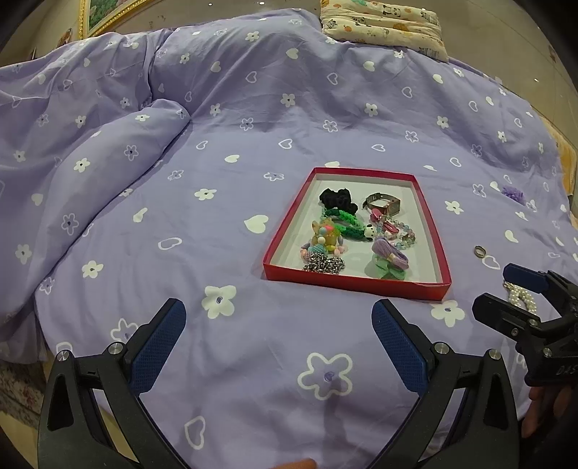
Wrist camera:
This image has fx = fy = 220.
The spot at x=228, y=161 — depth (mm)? approximately 511 millimetres
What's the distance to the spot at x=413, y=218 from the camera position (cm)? approximately 31.5 centimetres
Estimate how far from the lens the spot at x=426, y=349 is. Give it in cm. approximately 6.3 centimetres
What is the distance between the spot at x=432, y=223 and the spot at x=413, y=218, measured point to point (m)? approximately 0.058 metres
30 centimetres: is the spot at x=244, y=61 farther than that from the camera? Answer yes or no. yes
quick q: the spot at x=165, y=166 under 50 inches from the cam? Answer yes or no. yes
